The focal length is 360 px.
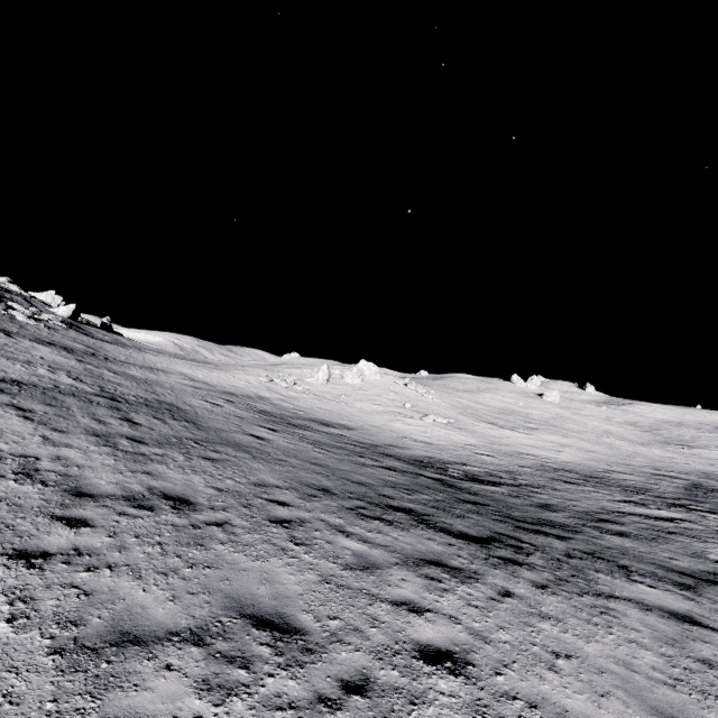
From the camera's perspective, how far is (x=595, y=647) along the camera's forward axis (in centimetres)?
596

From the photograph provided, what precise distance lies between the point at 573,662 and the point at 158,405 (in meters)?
17.3

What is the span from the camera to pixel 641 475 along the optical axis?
96.2 ft

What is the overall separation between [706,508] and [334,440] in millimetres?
21446

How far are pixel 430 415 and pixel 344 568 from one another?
102 ft

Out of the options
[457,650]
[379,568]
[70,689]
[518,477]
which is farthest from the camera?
[518,477]

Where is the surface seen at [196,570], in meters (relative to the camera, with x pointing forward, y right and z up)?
(5.61, -2.53, -3.30)

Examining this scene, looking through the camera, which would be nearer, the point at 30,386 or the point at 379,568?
the point at 379,568

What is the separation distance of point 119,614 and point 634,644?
8231 millimetres

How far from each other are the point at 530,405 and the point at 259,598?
2564 inches

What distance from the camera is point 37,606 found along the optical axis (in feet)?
14.0

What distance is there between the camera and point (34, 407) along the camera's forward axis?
37.4 ft

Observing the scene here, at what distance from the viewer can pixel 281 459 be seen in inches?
514

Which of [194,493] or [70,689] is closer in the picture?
[70,689]

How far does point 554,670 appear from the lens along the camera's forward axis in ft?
17.1

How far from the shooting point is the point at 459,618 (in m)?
5.93

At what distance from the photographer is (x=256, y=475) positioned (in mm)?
10555

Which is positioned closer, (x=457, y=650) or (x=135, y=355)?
(x=457, y=650)

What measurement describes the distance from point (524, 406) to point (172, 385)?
5469cm

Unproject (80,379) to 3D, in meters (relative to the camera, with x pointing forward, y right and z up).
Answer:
(17.19, -13.35, -0.99)

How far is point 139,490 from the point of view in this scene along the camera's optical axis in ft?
25.7

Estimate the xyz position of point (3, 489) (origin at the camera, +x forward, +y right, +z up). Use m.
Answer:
(6.60, -6.53, -2.40)

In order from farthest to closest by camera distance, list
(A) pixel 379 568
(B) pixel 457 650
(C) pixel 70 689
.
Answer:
(A) pixel 379 568
(B) pixel 457 650
(C) pixel 70 689
